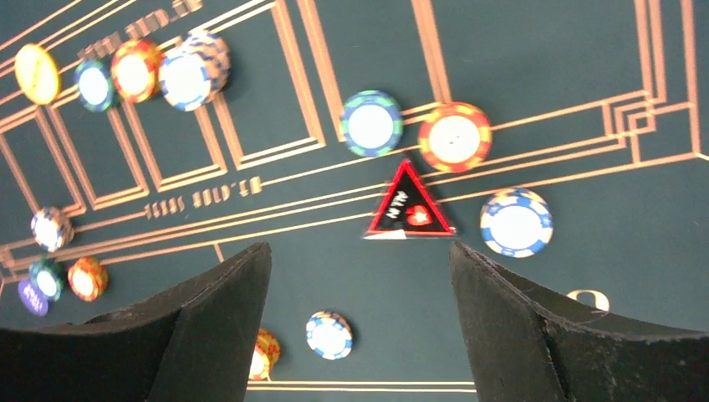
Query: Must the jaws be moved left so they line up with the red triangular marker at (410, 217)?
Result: nope
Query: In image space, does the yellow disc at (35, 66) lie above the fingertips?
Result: yep
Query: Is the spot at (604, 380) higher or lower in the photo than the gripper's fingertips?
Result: lower
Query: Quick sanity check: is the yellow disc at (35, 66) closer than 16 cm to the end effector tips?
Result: nope
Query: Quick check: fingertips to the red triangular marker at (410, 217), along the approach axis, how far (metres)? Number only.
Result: 0.08
